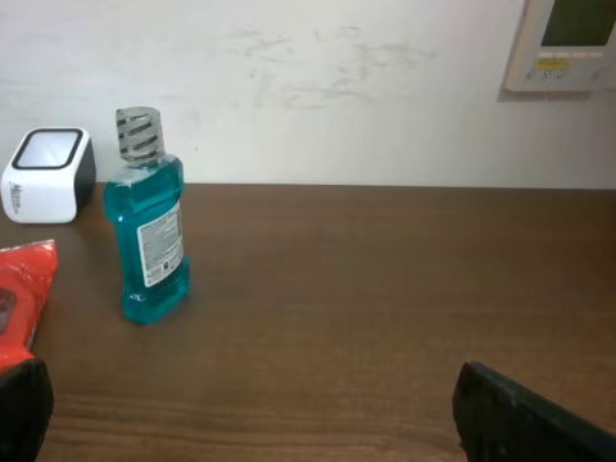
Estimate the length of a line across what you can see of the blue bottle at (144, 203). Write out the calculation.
Actual size ≈ 17.6 cm
Edge pixels: (138, 108), (152, 321)
Size in the image = √((152 − 138)² + (321 − 108)²) = 213 px
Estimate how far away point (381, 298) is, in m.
0.392
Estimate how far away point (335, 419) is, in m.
0.279
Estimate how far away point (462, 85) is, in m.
0.552
